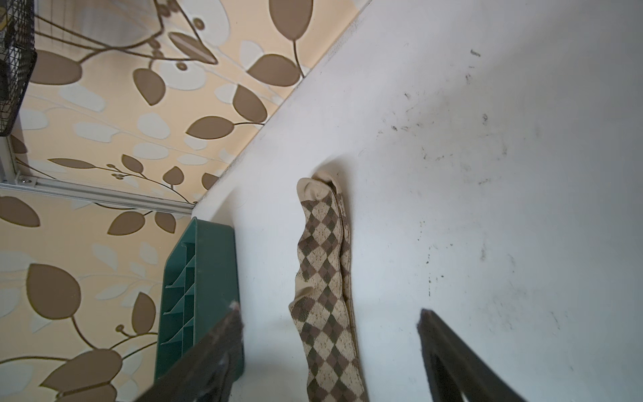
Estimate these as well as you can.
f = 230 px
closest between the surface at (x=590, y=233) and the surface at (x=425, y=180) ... The surface at (x=590, y=233).
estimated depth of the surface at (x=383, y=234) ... 25.1 cm.
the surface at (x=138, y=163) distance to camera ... 62.6 cm.
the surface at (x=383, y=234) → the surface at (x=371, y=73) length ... 20.8 cm.
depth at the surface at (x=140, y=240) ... 76.4 cm.
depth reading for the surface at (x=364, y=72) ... 32.4 cm.
